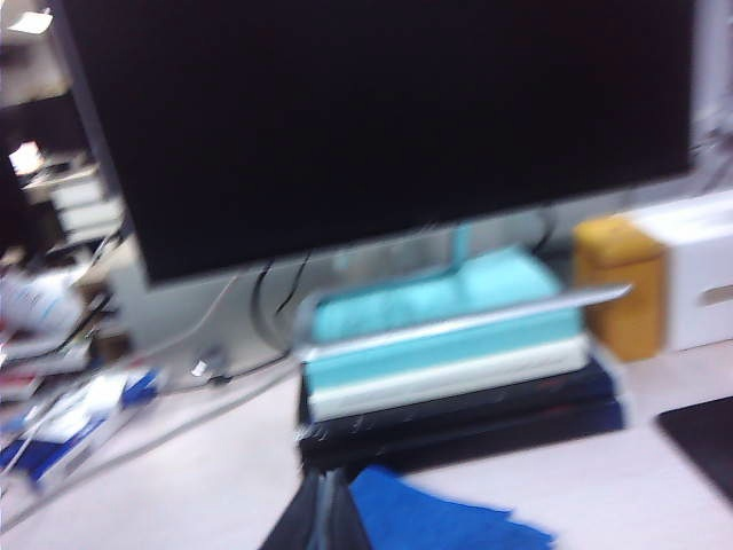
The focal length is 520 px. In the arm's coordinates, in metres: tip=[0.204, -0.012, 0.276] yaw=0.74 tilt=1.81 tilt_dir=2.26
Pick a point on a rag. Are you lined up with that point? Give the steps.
Rag: at (441, 518)
Going straight down, the gripper lands: below the picture
Error right in the picture ≈ 0.007 m
Error up in the picture ≈ 0.243 m
Picture right, in the arm's axes = (cos(yaw), sin(yaw)) = (cos(0.74), sin(0.74)) = (0.738, 0.674)
Picture up, in the arm's axes = (-sin(yaw), cos(yaw)) = (-0.674, 0.738)
Move = error right * picture right + error up * picture up = 0.007 * (0.738, 0.674) + 0.243 * (-0.674, 0.738) = (-0.159, 0.184) m
Target = tip + move = (0.204, -0.012) + (-0.159, 0.184) = (0.045, 0.172) m
Distance to move = sqrt((-0.159)^2 + 0.184^2) = 0.243 m
Lined up (within 0.02 m)? 0.243 >= 0.02, so no
